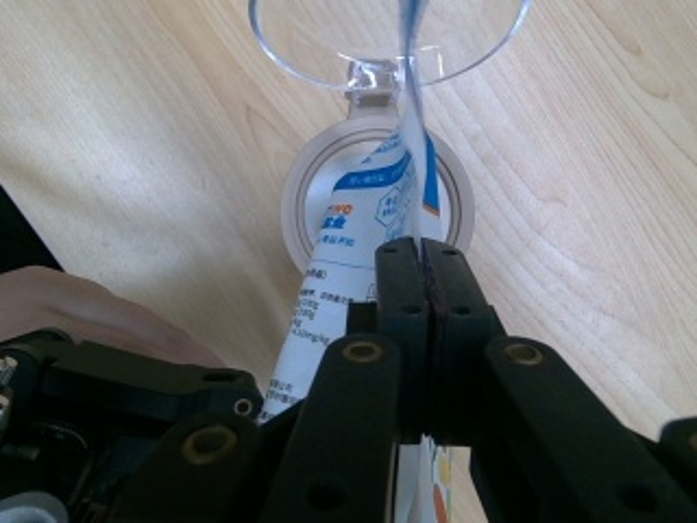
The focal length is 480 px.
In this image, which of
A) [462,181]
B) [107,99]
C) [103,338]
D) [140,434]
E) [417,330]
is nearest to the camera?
[417,330]

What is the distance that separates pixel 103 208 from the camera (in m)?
0.278

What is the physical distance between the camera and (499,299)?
28.6 centimetres

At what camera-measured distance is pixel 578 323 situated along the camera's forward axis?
28.8cm

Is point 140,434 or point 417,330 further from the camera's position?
point 140,434

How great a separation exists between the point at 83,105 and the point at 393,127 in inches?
7.60

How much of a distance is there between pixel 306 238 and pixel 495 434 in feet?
0.427

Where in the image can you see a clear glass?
[384,42]

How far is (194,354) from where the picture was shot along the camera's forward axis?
175 mm

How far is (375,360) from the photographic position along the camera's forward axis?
0.238 ft

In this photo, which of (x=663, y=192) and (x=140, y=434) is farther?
(x=663, y=192)

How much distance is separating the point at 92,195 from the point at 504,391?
27.6 centimetres

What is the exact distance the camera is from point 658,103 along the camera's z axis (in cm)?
28.7

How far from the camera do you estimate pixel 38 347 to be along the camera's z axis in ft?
0.414

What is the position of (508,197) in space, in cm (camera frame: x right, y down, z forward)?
(9.8, -3.9, 28.5)

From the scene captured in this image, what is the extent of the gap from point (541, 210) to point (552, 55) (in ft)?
0.315

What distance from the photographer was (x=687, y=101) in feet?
0.944

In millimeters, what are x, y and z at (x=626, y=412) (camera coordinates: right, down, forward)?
(177, 97, 290)
